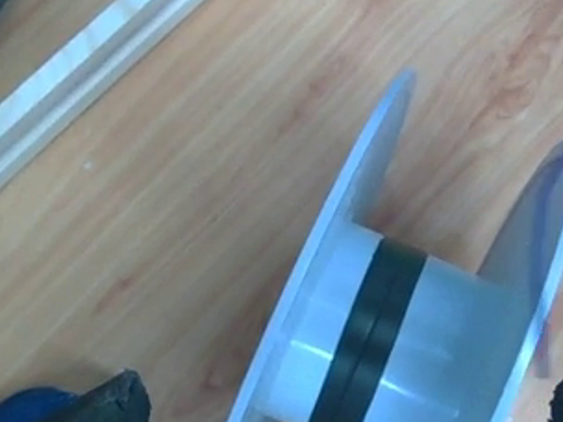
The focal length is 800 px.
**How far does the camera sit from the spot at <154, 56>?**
44.7 centimeters

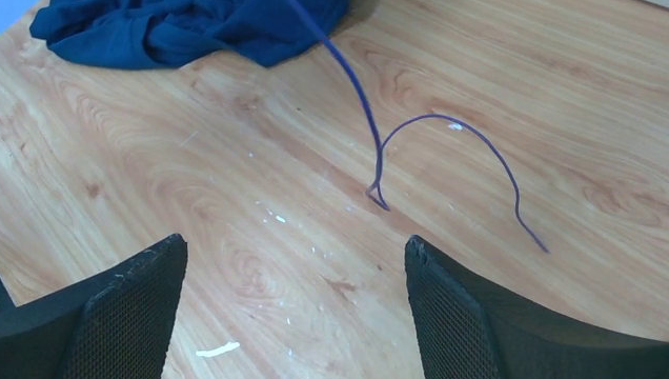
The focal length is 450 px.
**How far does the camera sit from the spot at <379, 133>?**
36.9 centimeters

